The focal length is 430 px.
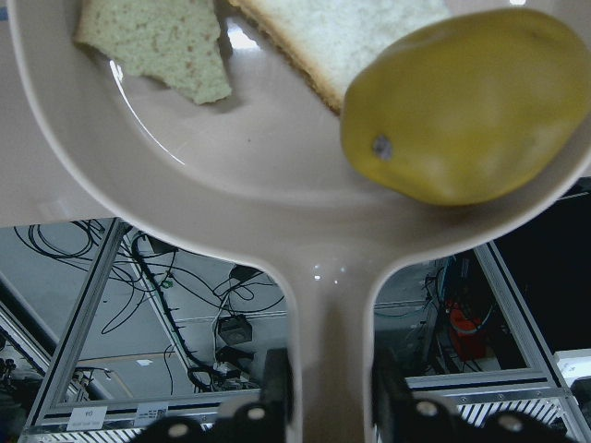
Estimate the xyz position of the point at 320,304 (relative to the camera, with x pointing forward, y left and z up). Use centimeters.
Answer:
(14.2, -0.8, -2.7)

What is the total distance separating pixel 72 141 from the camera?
5.77 inches

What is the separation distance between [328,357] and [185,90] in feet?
0.399

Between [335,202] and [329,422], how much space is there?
0.309 ft

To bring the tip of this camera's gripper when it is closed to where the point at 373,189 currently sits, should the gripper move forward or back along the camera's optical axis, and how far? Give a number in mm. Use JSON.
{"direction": "forward", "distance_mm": 41}

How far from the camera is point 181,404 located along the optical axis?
3.049 ft

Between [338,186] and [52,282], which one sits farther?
[52,282]

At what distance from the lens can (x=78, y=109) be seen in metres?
0.159

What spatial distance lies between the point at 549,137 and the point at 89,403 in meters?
1.078

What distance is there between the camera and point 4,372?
76.95 inches

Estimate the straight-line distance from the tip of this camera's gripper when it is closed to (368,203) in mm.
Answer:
76

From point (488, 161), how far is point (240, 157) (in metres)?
0.108

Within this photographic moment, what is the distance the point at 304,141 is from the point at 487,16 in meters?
0.088

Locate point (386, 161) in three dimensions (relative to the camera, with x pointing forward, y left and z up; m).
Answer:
(0.133, -0.028, 0.019)

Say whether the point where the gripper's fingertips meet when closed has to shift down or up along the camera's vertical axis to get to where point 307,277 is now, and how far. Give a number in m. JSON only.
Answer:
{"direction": "up", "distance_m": 0.039}

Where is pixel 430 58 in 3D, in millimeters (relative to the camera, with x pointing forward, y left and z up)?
(127, -39, 48)

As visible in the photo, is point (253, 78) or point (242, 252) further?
point (253, 78)

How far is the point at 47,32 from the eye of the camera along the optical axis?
15.3 cm

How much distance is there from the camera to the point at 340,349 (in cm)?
13.7

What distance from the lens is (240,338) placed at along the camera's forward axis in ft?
6.041

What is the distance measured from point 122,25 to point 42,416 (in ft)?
3.433

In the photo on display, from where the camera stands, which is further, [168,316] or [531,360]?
[168,316]

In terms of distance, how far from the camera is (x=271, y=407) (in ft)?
0.382

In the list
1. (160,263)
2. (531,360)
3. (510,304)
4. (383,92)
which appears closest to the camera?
(383,92)

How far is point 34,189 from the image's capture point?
0.470m

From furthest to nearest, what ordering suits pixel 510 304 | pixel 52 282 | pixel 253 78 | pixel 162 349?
pixel 162 349, pixel 52 282, pixel 510 304, pixel 253 78

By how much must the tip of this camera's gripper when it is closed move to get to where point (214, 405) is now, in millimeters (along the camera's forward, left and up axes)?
(762, 189, -338)
